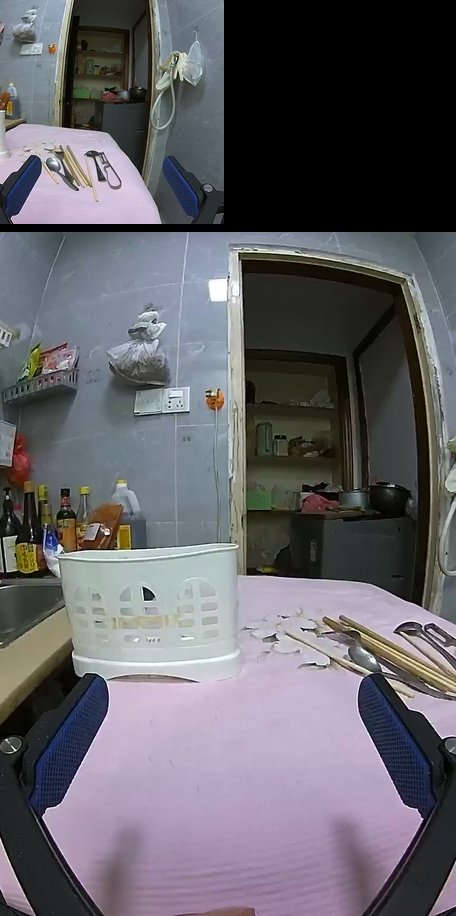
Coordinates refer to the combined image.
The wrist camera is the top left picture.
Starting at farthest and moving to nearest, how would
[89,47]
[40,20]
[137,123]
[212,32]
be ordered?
[89,47] > [137,123] > [40,20] > [212,32]

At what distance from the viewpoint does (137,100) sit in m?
1.500

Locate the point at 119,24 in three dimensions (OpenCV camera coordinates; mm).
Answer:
(144, -1458, 2124)

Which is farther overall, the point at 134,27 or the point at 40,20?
the point at 134,27

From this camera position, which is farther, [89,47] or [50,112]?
[89,47]

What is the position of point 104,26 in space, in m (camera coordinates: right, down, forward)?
(-0.096, -1.422, 2.097)

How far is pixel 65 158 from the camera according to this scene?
36.6 centimetres

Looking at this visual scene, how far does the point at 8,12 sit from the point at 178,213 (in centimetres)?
203.7

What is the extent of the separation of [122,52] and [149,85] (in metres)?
1.337

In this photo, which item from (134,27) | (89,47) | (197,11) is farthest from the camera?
(89,47)

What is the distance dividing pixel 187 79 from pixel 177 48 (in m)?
0.360

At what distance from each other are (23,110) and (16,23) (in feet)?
2.367

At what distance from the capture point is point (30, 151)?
0.368 meters

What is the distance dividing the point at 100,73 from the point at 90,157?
201.6 cm

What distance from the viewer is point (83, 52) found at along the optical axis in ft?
6.980

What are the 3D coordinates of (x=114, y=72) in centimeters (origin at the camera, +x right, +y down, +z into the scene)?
(5.1, -64.3, 230.3)

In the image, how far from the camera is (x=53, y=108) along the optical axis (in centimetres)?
94.1

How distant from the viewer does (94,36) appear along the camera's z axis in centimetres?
220.7

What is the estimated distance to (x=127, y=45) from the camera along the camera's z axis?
7.135 ft

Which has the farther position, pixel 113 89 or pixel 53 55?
pixel 113 89

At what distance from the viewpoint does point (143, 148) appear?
3.952ft

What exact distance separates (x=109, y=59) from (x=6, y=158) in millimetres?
2249

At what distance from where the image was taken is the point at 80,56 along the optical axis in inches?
84.92
